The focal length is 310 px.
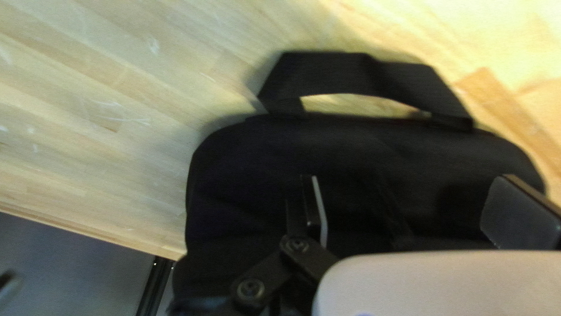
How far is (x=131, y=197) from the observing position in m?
0.377

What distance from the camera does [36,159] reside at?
1.056 feet

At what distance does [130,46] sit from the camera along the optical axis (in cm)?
18.0

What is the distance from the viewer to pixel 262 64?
17.8 centimetres

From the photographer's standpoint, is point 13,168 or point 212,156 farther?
point 13,168

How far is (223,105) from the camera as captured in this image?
0.212 meters

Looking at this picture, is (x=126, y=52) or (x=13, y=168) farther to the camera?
(x=13, y=168)

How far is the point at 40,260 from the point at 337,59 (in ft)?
2.498

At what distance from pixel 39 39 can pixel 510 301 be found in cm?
25.1

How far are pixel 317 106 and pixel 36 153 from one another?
292mm

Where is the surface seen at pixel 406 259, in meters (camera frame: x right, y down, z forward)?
(0.033, 0.024, 0.078)

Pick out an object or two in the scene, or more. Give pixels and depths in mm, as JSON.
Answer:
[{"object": "flat black carry handle", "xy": [350, 70], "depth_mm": 166}]

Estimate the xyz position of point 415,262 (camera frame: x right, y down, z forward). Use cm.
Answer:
(3.5, 2.5, 7.7)

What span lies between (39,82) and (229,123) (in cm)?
13.8

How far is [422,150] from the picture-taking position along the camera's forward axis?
0.187 metres

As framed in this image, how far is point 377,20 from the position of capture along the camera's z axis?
0.148m

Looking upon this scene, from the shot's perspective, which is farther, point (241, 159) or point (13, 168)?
point (13, 168)

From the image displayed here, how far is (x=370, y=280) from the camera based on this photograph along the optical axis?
0.241ft
